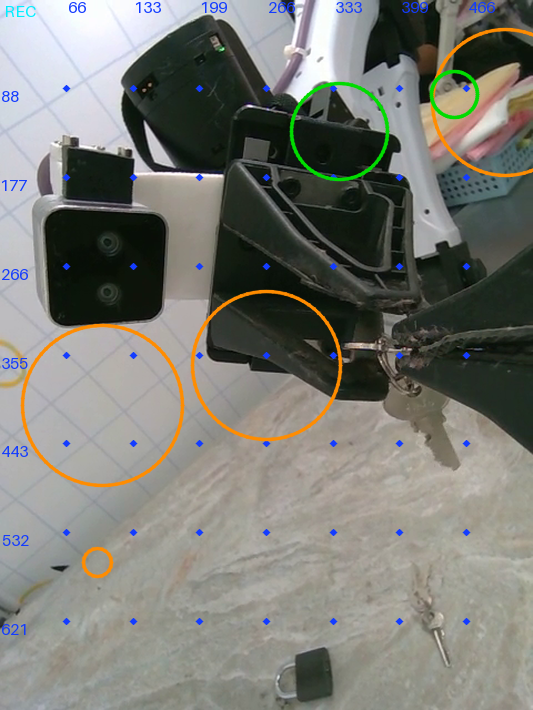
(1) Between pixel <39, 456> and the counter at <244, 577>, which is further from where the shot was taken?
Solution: pixel <39, 456>
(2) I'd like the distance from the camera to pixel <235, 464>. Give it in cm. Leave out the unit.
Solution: 63.0
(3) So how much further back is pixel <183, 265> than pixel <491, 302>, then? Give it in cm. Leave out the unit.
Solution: 11.6
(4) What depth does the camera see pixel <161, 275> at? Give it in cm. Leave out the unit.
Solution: 16.6
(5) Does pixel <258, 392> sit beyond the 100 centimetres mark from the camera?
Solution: no
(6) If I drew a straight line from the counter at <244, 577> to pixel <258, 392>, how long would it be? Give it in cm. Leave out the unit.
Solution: 37.5
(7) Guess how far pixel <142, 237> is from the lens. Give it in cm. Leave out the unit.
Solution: 15.6
